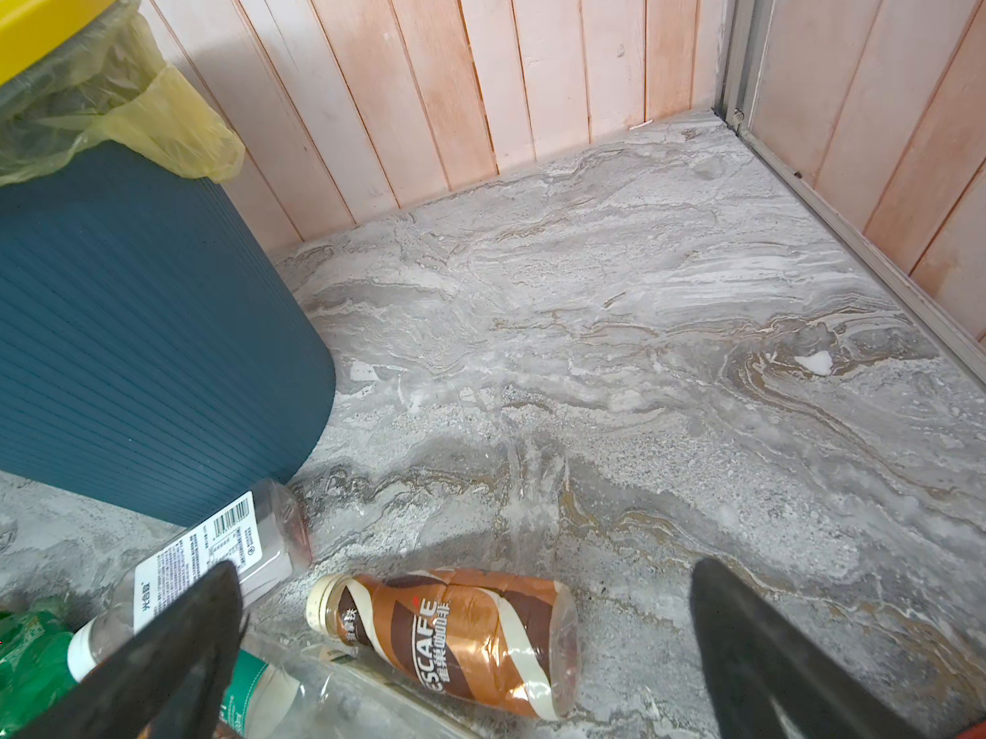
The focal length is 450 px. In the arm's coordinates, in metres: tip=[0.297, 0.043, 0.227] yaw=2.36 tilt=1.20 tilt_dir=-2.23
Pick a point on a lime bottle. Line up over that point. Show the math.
Lime bottle: pixel (7, 678)
Where the gripper would land: (562, 671)
Offset right in the picture ≈ -0.380 m
Offset up in the picture ≈ 0.011 m
Picture right, in the arm's axes = (cos(yaw), sin(yaw)) = (cos(2.36), sin(2.36)) = (-0.710, 0.704)
Picture up, in the arm's axes = (-sin(yaw), cos(yaw)) = (-0.704, -0.710)
Move = offset right × picture right + offset up × picture up = -0.380 × (-0.710, 0.704) + 0.011 × (-0.704, -0.710) = (0.262, -0.275) m
New position = tip + move = (0.297, 0.043) + (0.262, -0.275) = (0.559, -0.232) m
Length of the move = √(0.262² + (-0.275)²) = 0.380 m
Lined up before the move (within 0.02 m)? 0.380 ≥ 0.02, so no
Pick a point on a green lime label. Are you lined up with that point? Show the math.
Green lime label: pixel (250, 664)
Where the gripper would land: (562, 671)
Offset right in the picture ≈ -0.177 m
Offset up in the picture ≈ 0.010 m
Picture right, in the arm's axes = (cos(yaw), sin(yaw)) = (cos(2.36), sin(2.36)) = (-0.710, 0.704)
Picture up, in the arm's axes = (-sin(yaw), cos(yaw)) = (-0.704, -0.710)
Move = offset right × picture right + offset up × picture up = -0.177 × (-0.710, 0.704) + 0.010 × (-0.704, -0.710) = (0.119, -0.132) m
New position = tip + move = (0.297, 0.043) + (0.119, -0.132) = (0.416, -0.089) m
Length of the move = √(0.119² + (-0.132)²) = 0.178 m
Lined up (within 0.02 m)? 0.178 ≥ 0.02, so no
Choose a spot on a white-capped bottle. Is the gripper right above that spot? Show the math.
White-capped bottle: pixel (255, 535)
Where the gripper would land: (562, 671)
Offset right in the picture ≈ -0.200 m
Offset up in the picture ≈ 0.081 m
Picture right, in the arm's axes = (cos(yaw), sin(yaw)) = (cos(2.36), sin(2.36)) = (-0.710, 0.704)
Picture up, in the arm's axes = (-sin(yaw), cos(yaw)) = (-0.704, -0.710)
Move = offset right × picture right + offset up × picture up = -0.200 × (-0.710, 0.704) + 0.081 × (-0.704, -0.710) = (0.085, -0.198) m
New position = tip + move = (0.297, 0.043) + (0.085, -0.198) = (0.382, -0.155) m
Length of the move = √(0.085² + (-0.198)²) = 0.215 m
Lined up (within 0.02 m)? 0.215 ≥ 0.02, so no
